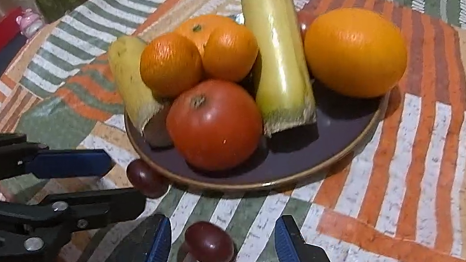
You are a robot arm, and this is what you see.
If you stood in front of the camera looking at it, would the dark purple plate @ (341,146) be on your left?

Yes

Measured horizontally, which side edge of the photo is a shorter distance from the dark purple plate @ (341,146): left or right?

Right

